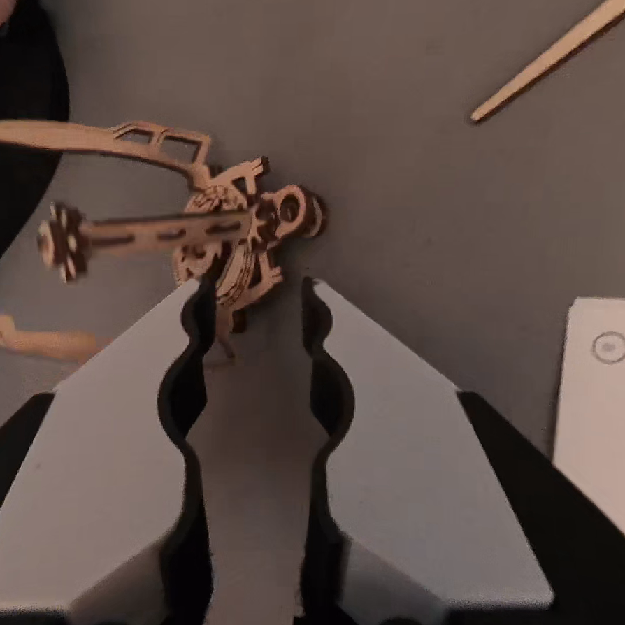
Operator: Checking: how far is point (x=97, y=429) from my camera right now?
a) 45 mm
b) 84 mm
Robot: b
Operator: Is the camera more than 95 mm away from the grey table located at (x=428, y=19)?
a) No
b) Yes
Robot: b
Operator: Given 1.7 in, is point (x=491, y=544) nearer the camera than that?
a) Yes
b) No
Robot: b
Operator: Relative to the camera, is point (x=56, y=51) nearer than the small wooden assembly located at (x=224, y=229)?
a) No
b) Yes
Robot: a
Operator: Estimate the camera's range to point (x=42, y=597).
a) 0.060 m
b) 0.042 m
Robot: a
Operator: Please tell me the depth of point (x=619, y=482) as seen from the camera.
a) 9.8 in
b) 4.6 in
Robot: b
